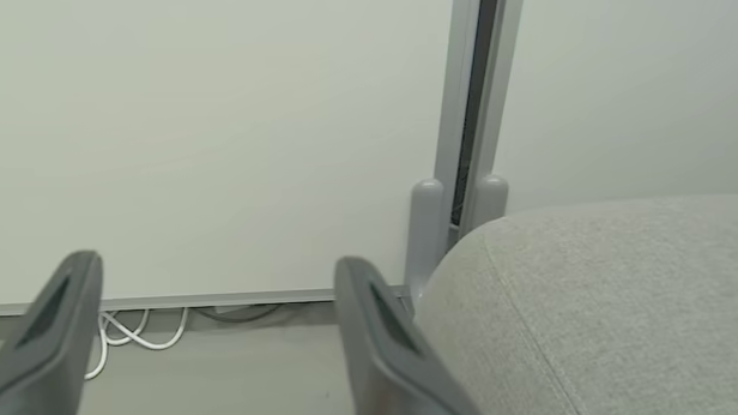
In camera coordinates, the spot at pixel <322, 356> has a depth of 31.9 inches.
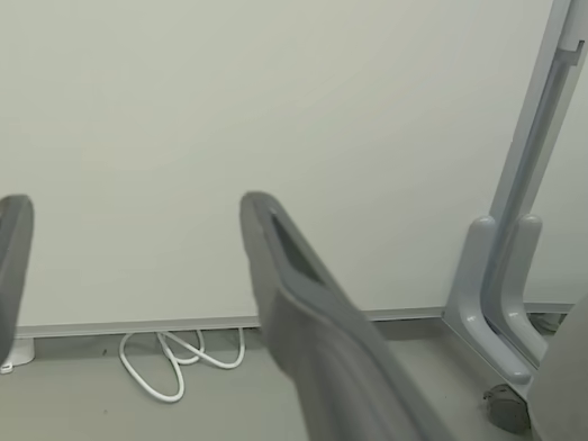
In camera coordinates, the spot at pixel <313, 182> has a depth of 30.5 inches.
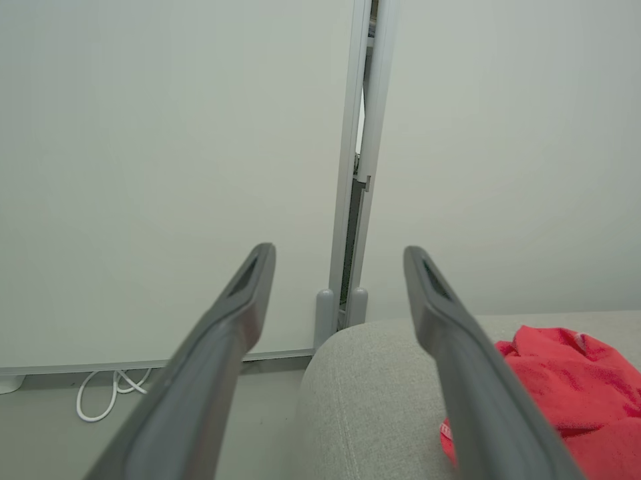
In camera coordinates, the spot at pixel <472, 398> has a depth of 2.3 inches.
